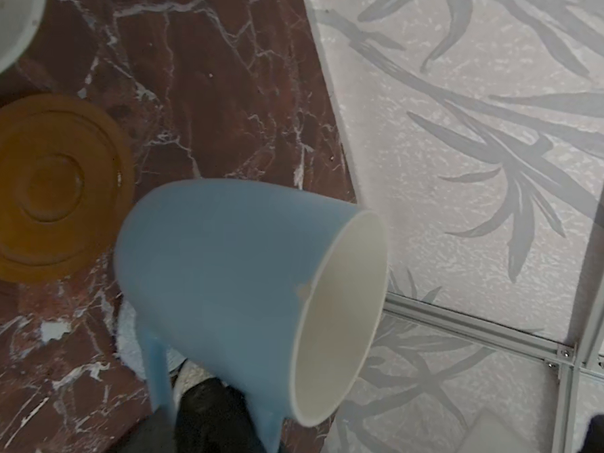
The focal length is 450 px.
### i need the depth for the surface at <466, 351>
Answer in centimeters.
88.2 centimeters.

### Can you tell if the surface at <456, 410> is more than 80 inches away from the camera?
No

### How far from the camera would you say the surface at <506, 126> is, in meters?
It's 0.532 meters away.

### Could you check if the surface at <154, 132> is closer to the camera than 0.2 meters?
No

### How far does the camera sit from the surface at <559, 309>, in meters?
Approximately 0.744 meters.

